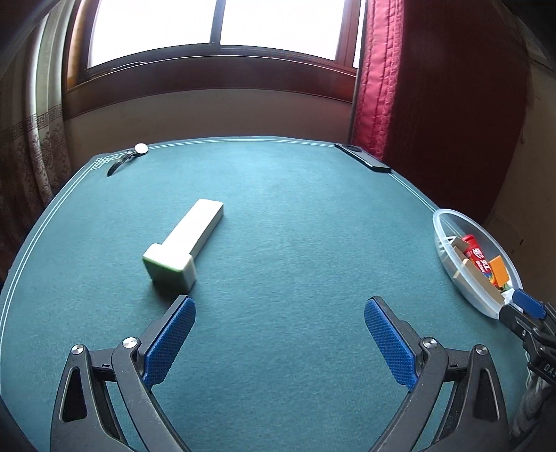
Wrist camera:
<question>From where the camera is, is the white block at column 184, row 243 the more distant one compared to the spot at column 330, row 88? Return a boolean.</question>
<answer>False</answer>
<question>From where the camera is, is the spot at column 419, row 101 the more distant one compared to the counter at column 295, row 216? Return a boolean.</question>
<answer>True</answer>
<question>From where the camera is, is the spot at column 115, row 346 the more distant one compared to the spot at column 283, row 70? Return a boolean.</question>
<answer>False</answer>
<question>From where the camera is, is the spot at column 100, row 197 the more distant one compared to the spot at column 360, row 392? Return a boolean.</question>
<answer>True</answer>
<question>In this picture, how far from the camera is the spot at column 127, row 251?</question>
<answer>7.0 inches.</answer>
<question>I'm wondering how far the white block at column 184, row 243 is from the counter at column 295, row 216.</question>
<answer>5.3 inches.</answer>
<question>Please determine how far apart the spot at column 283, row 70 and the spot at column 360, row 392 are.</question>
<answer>29.8 inches.</answer>
